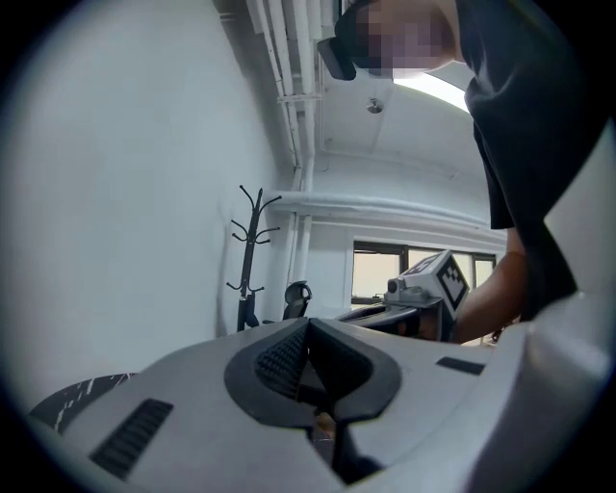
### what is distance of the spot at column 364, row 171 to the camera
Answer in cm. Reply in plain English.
I'd say 203 cm.

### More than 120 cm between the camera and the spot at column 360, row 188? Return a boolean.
true

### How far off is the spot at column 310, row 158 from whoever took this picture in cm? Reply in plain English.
It's roughly 173 cm from the lens.

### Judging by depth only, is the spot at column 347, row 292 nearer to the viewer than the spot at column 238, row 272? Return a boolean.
false

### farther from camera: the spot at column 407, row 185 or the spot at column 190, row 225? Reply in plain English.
My answer is the spot at column 407, row 185.

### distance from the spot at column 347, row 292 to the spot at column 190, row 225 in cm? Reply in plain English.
Around 187 cm, point to point.

